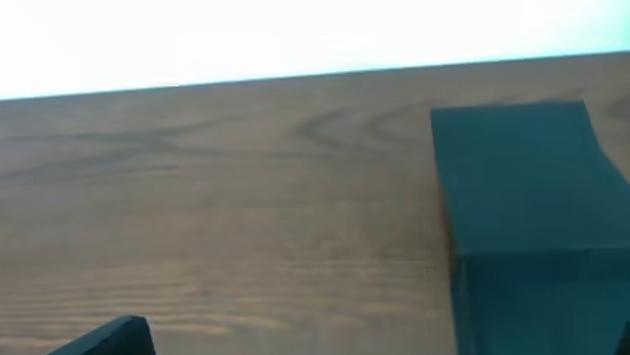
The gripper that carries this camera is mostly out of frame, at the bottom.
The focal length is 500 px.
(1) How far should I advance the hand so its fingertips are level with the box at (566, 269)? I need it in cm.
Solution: 32.3 cm
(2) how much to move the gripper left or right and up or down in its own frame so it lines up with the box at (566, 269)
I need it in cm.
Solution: right 18.2 cm; down 23.1 cm
